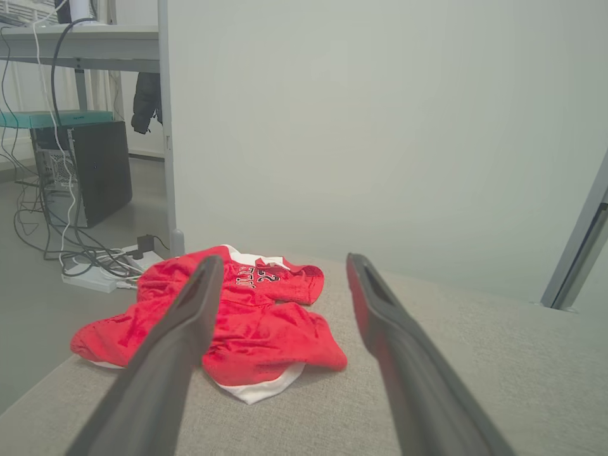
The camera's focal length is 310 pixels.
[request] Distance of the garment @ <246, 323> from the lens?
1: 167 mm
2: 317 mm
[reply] 2
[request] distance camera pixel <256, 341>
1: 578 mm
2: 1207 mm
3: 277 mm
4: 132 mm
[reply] 3
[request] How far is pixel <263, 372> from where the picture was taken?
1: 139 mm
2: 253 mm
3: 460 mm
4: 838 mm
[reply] 2
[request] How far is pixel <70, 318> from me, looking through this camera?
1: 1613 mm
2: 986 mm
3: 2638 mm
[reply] 2
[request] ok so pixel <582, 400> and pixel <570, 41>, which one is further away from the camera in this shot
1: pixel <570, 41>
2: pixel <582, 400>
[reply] 1
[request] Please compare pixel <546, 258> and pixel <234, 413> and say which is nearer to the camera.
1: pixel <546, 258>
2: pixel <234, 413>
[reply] 2
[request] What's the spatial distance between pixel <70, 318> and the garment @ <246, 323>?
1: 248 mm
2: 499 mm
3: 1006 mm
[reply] 3
